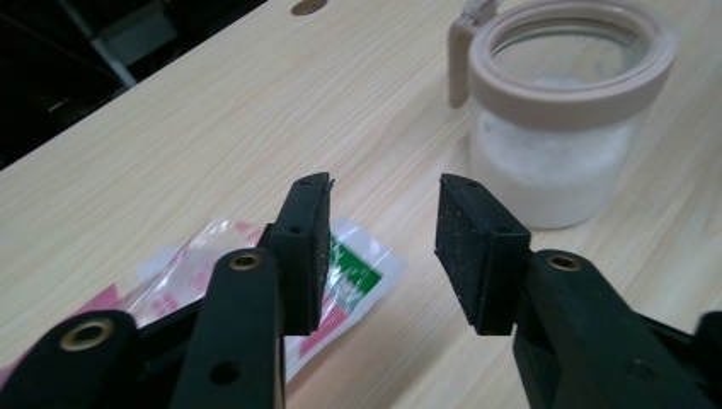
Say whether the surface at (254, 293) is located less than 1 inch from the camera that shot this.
No.

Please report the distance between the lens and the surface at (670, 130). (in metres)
0.23 metres.

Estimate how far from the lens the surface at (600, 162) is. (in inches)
7 inches.

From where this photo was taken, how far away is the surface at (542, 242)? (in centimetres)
20 centimetres.

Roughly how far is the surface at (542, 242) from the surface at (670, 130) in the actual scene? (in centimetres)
12 centimetres.

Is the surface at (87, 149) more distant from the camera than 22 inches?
No.

